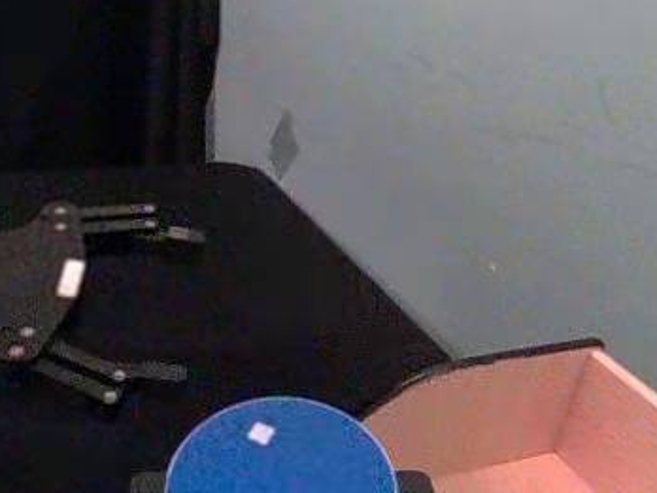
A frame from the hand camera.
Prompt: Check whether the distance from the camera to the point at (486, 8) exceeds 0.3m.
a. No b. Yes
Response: b.

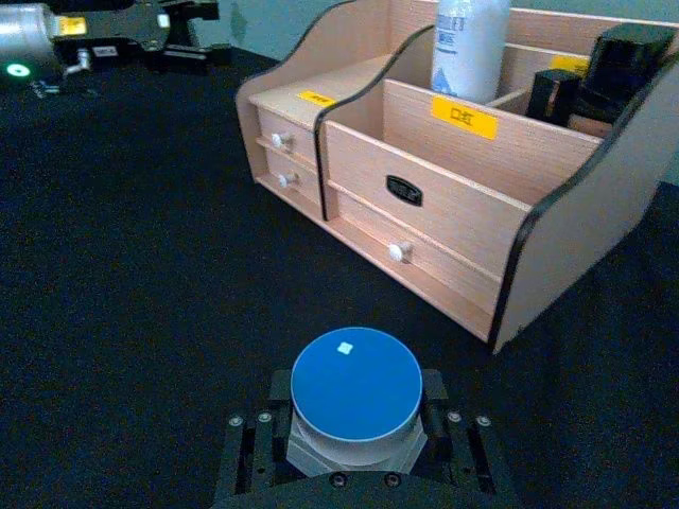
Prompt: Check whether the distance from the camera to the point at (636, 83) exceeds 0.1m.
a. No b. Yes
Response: b.

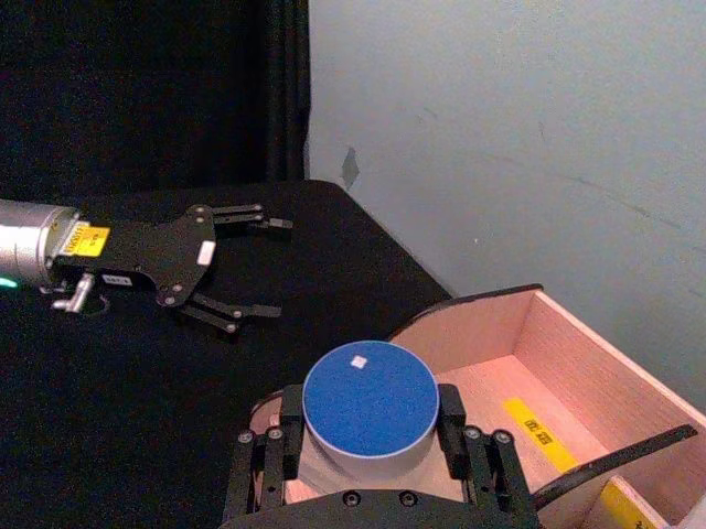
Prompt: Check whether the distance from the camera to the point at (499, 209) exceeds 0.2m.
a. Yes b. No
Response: a.

